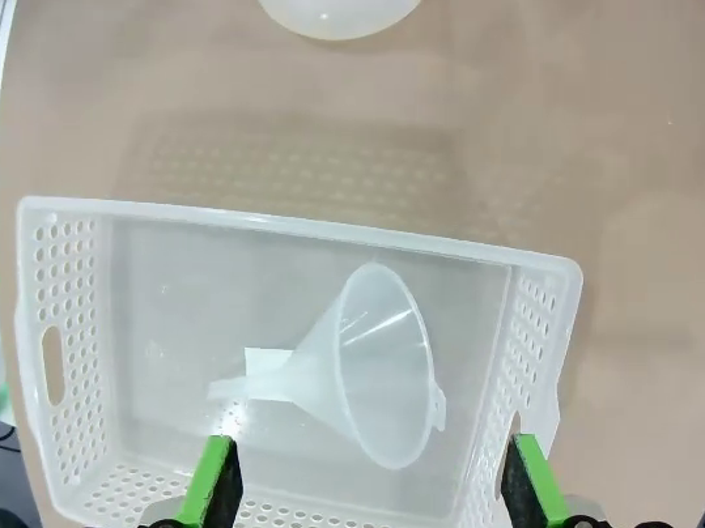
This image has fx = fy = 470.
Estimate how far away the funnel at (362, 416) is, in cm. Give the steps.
Physical span ≈ 10.6 cm
Endpoints: (305, 336), (399, 468)
Apparent span = √((399 − 305)² + (468 − 336)²) = 162 px
Distance from the camera = focal length × physical span / apparent span = 470 × 10.6 / 162 = 30.8 cm
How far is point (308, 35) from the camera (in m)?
0.24
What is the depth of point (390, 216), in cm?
26.1
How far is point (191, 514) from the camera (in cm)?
10.1
